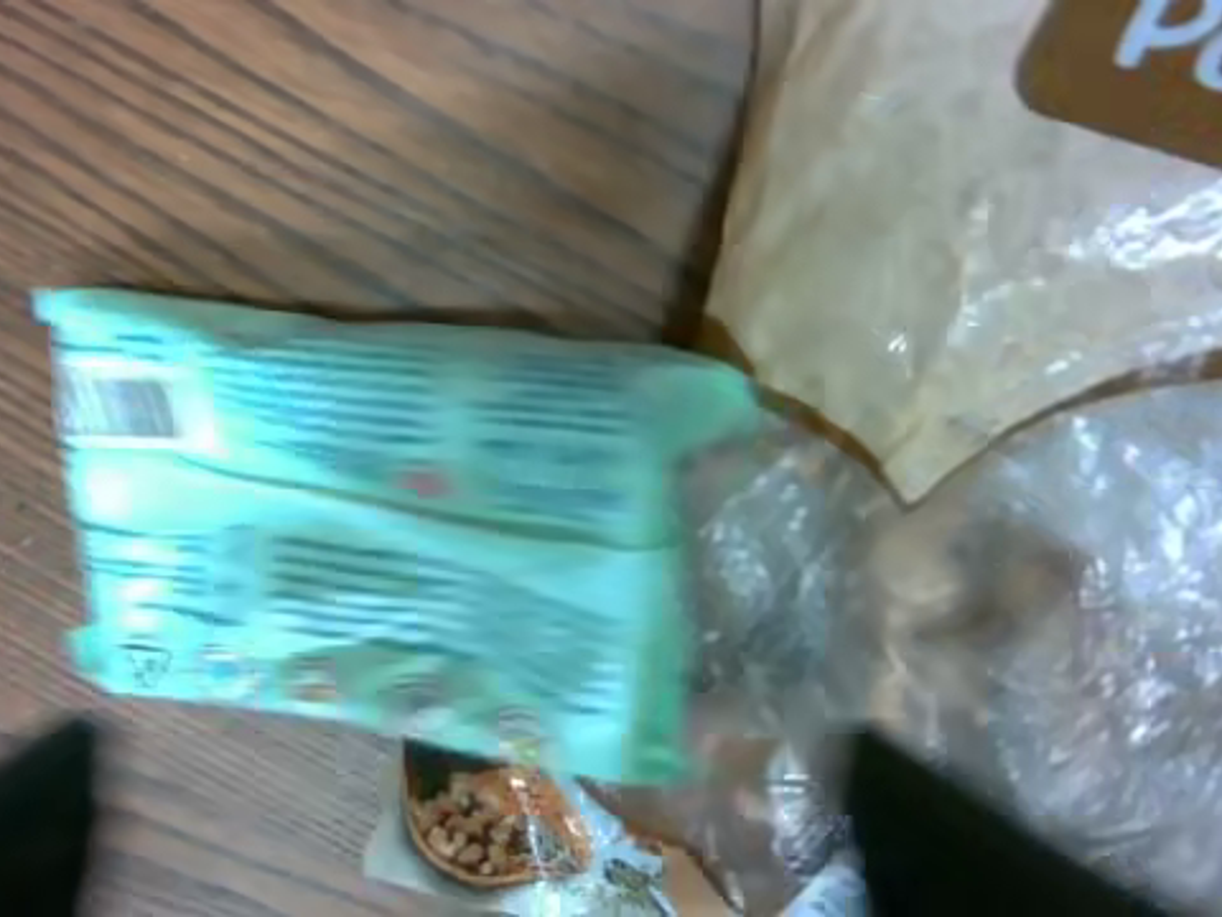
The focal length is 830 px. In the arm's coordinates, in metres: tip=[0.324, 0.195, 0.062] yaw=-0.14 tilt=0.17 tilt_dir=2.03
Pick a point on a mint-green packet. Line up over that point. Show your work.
Mint-green packet: at (378, 495)
Spot straight below the gripper: (517, 602)
Gap right in the image ≈ -0.022 m
Gap up in the image ≈ 0.016 m
Image right, in the arm's axes = (cos(yaw), sin(yaw)) = (cos(-0.14), sin(-0.14)) = (0.990, -0.140)
Image up, in the arm's axes = (-sin(yaw), cos(yaw)) = (0.140, 0.990)
Move = gap right × image right + gap up × image up = -0.022 × (0.990, -0.140) + 0.016 × (0.140, 0.990) = (-0.020, 0.019) m
Goal = tip + move = (0.324, 0.195) + (-0.020, 0.019) = (0.304, 0.214) m
Distance to move = √((-0.020)² + 0.019²) = 0.028 m
Lined up already (within 0.02 m)? 0.028 ≥ 0.02, so no
